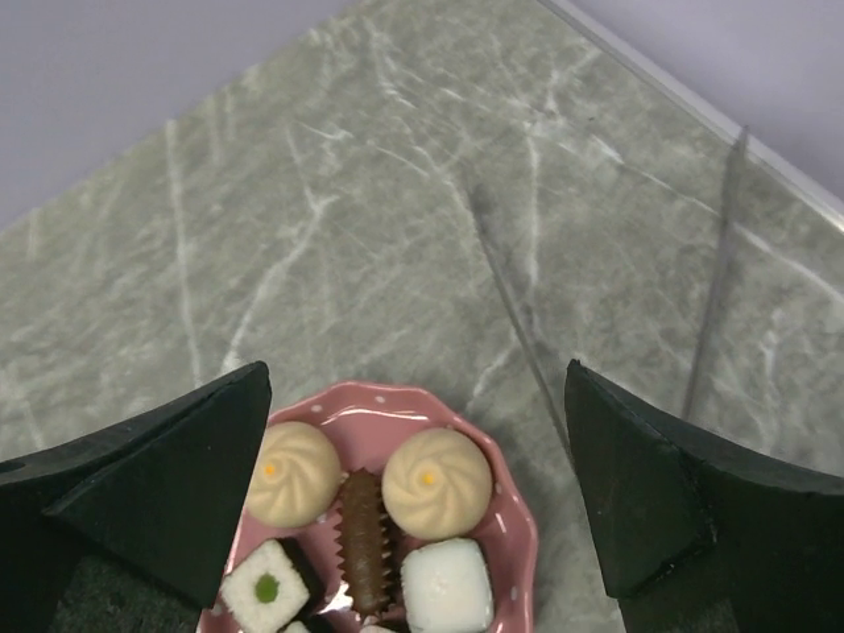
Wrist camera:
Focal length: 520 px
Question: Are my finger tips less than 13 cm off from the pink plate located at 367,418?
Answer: No

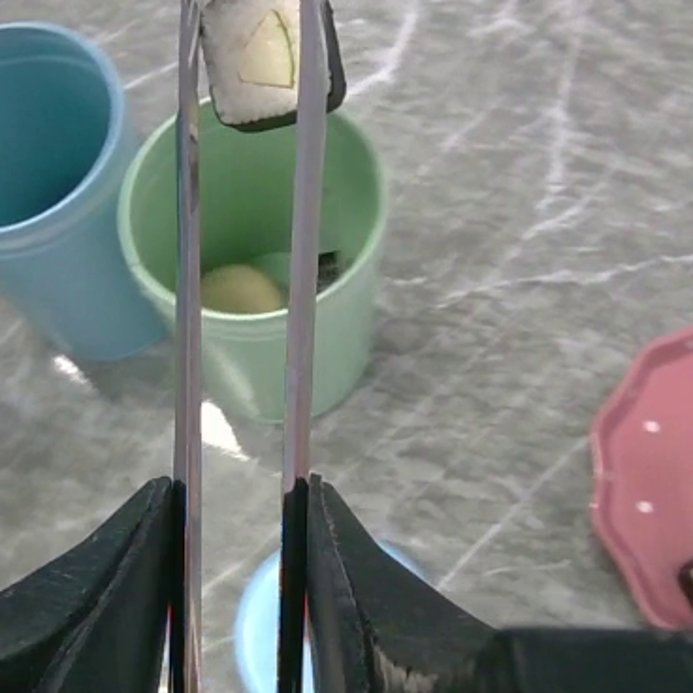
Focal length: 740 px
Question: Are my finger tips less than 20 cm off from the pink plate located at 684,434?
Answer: No

